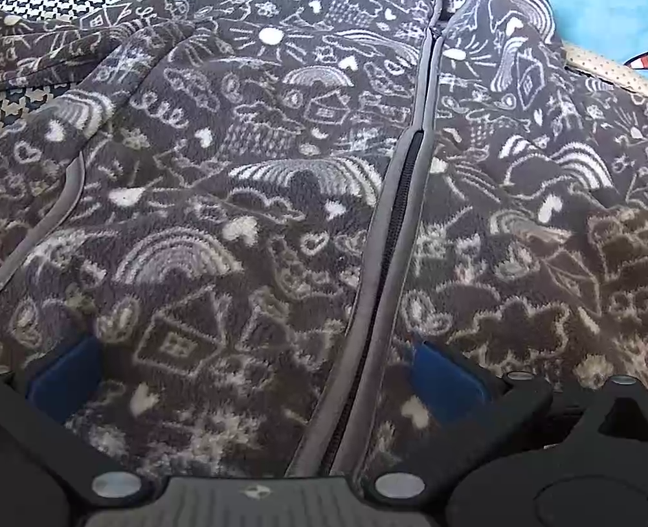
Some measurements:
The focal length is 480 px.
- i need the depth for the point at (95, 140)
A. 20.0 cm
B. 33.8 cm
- A. 20.0 cm
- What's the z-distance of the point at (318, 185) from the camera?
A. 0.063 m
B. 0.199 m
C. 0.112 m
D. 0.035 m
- B. 0.199 m
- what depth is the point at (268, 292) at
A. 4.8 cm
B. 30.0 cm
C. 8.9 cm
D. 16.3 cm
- D. 16.3 cm
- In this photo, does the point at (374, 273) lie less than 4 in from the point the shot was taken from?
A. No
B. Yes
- A. No
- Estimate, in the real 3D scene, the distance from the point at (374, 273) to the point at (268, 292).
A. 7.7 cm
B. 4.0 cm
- B. 4.0 cm
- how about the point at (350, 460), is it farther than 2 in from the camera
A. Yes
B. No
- A. Yes
